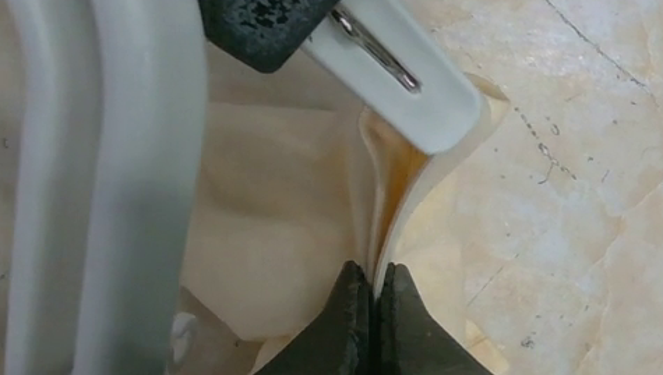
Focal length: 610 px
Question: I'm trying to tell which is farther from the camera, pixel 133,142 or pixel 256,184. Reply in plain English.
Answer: Pixel 256,184 is deeper.

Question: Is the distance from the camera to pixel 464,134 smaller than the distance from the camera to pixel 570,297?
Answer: yes

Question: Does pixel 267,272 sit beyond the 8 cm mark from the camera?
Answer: yes

